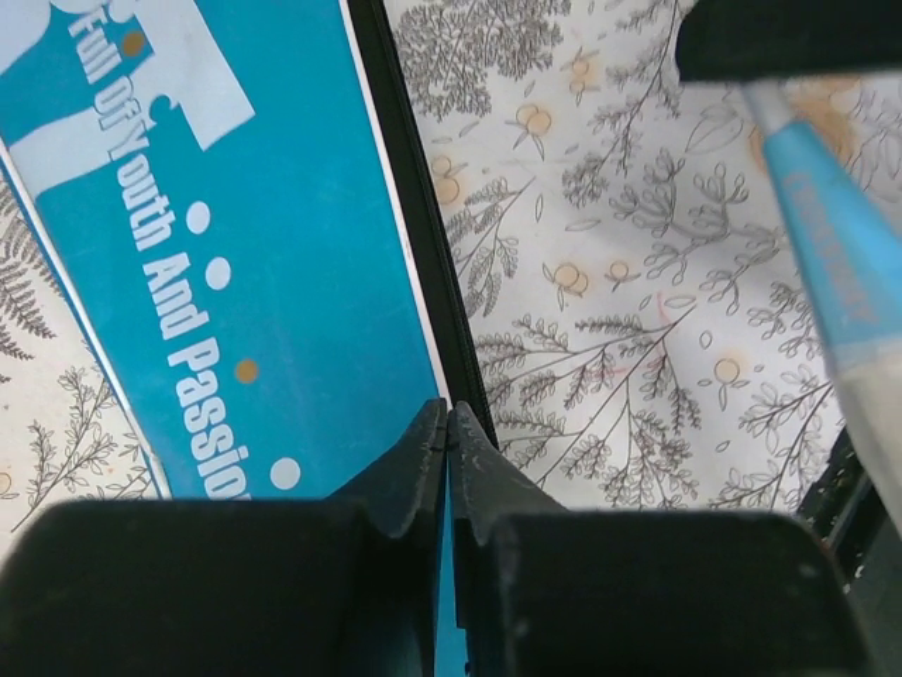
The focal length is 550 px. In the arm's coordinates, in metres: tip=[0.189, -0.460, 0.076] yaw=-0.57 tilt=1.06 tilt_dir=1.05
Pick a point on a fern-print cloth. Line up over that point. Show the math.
Fern-print cloth: at (650, 349)
Where the gripper would land: (458, 425)
Offset right in the picture ≈ 0.072 m
Offset up in the picture ≈ 0.029 m
Picture right, in the arm's axes = (cos(yaw), sin(yaw)) = (cos(-0.57), sin(-0.57)) = (0.842, -0.540)
Picture up, in the arm's axes = (-sin(yaw), cos(yaw)) = (0.540, 0.842)
Move = offset right × picture right + offset up × picture up = 0.072 × (0.842, -0.540) + 0.029 × (0.540, 0.842) = (0.076, -0.014) m
New position = tip + move = (0.189, -0.460) + (0.076, -0.014) = (0.265, -0.474) m
Distance to move = √(0.076² + (-0.014)²) = 0.077 m
Lined up before the move (within 0.02 m)? 0.077 ≥ 0.02, so no
